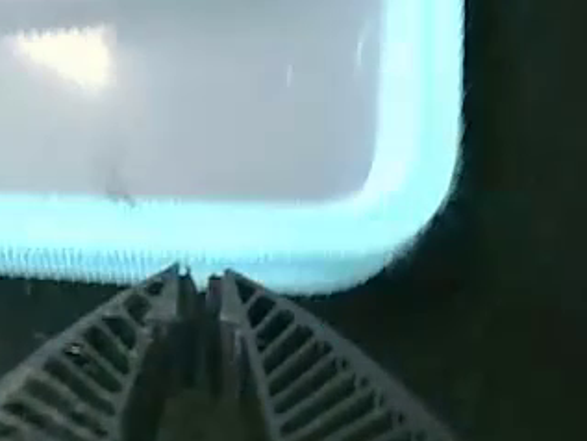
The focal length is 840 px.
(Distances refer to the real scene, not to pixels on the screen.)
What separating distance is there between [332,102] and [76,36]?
0.057m

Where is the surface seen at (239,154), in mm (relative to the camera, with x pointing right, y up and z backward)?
(-11, 14, -177)

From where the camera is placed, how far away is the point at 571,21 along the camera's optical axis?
17.9cm

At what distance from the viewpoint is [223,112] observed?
0.178 meters

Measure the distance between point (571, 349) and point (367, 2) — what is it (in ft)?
0.273

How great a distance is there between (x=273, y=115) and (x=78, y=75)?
4.3cm

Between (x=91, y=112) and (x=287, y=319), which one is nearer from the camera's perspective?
(x=287, y=319)

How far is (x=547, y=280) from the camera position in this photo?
174 mm

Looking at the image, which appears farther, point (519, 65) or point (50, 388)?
point (519, 65)

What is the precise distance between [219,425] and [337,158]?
0.060 m

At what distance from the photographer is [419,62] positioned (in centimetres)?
16.2

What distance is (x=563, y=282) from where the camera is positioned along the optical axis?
0.174 meters

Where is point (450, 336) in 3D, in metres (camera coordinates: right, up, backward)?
(0.032, -0.023, -0.173)

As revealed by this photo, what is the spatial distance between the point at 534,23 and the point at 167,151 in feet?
0.270

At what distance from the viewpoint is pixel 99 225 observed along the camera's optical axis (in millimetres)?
150

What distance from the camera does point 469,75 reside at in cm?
17.9

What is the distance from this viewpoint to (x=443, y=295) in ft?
0.571

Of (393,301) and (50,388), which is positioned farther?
(393,301)

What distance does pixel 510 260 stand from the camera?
6.86 inches

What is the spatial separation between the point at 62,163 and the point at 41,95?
1.6 cm

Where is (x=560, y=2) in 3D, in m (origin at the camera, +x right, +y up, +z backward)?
(0.057, 0.046, -0.180)
